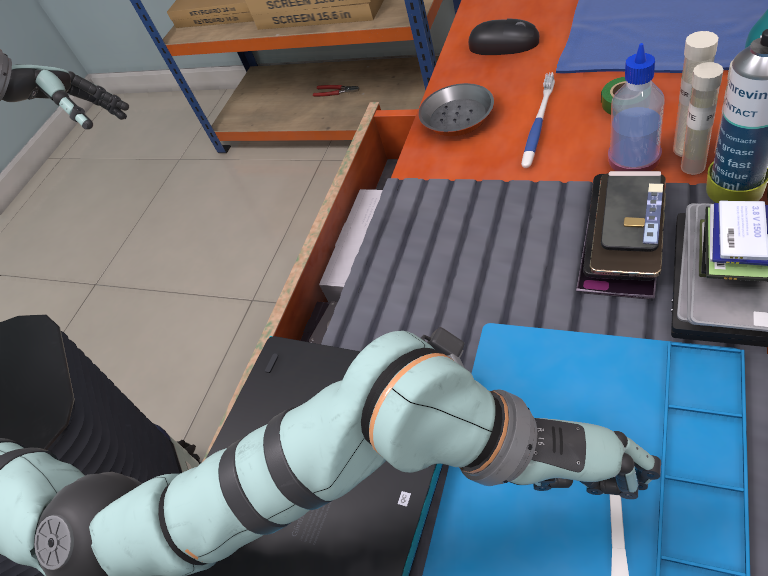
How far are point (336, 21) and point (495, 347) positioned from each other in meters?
1.443

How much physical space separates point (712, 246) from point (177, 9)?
190.3 centimetres

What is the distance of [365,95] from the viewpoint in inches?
86.46

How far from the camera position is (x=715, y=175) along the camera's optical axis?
2.314 feet

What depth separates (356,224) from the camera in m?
0.952

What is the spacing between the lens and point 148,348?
6.091 ft

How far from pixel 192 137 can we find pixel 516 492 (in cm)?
224.0

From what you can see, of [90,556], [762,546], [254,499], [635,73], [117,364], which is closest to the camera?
[254,499]

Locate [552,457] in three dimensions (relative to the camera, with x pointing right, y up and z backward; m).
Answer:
(0.116, -0.116, -0.439)

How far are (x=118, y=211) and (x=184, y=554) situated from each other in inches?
82.17

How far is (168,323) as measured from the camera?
74.76 inches

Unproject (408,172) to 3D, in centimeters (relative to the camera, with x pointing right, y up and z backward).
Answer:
(3.4, 16.1, -89.2)

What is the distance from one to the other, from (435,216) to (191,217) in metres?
1.551

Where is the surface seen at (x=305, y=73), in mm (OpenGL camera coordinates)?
(-292, 799, -2382)

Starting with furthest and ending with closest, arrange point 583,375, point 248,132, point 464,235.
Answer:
point 248,132, point 464,235, point 583,375

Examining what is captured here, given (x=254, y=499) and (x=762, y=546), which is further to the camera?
(x=762, y=546)

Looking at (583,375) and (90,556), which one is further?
(583,375)

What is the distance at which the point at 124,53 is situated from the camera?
8.781 feet

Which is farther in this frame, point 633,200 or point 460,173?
point 460,173

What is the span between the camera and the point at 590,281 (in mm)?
697

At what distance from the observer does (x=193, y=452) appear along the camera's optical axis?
1.515 meters

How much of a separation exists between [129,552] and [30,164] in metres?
2.573

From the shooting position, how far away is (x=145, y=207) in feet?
7.501
